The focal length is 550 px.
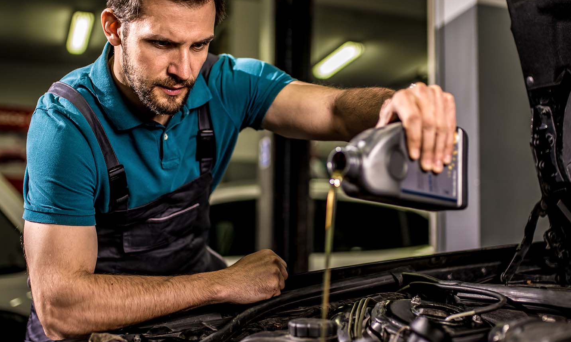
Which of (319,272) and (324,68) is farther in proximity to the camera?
(324,68)

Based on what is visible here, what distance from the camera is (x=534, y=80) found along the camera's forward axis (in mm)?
1281

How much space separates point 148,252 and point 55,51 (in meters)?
7.41

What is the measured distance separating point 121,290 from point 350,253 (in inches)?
115

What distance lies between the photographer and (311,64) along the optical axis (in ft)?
11.2

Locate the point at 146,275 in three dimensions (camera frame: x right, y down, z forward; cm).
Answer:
(-40, 30, 158)

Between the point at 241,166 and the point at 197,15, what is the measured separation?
16.5ft

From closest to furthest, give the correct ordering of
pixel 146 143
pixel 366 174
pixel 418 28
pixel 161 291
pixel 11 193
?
pixel 366 174 → pixel 161 291 → pixel 146 143 → pixel 11 193 → pixel 418 28

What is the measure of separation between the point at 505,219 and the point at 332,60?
230 inches

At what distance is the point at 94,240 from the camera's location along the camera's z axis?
1.38m

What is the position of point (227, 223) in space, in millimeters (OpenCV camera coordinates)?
(-419, 380, 3983)

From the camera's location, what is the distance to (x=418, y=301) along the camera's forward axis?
3.67 feet

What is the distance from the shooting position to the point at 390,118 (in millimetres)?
1033

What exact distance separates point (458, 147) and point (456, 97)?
79.9 inches

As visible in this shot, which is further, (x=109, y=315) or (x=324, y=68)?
(x=324, y=68)

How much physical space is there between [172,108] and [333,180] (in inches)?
28.6

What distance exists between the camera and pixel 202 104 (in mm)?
1710

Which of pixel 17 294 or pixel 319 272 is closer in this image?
pixel 319 272

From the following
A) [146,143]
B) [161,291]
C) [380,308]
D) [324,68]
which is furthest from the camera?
[324,68]

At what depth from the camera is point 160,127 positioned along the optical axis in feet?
5.22

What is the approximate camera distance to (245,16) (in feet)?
19.6

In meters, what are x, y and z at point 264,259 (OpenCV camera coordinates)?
(-0.05, 0.22, 1.36)

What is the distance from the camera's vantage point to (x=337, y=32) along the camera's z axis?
7.22 m
